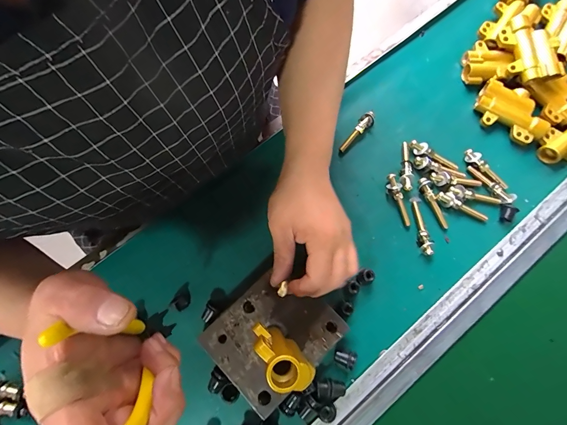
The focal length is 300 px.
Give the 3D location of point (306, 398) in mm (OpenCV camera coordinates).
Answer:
(23, 183, 296)

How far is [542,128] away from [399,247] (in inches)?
9.16

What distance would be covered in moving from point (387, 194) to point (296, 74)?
0.174 meters

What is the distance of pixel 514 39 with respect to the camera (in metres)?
0.375

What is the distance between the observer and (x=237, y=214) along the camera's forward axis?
353 millimetres

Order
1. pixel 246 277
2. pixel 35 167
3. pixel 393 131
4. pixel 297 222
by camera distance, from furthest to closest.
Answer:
pixel 393 131
pixel 246 277
pixel 297 222
pixel 35 167

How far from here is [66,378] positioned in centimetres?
14.8

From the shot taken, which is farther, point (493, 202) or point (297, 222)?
point (493, 202)

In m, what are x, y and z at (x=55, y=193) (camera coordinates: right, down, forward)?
(-0.139, -0.012, 0.184)

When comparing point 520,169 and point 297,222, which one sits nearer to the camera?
point 297,222

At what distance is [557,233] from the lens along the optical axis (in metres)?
0.350

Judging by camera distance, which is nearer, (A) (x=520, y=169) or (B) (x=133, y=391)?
(B) (x=133, y=391)

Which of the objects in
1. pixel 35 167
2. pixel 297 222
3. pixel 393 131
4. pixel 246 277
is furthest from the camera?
pixel 393 131

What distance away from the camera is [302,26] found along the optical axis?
10.13 inches

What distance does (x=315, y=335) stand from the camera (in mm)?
302

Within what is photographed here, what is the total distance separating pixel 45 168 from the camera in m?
0.172

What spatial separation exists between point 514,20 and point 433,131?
0.576 feet

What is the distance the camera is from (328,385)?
300 millimetres

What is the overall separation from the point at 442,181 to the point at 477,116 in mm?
111

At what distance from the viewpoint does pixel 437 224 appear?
0.353 m

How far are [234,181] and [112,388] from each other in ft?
0.753

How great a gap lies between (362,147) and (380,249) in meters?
0.127

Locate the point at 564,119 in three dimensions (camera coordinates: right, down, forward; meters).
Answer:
(0.349, -0.116, 0.376)
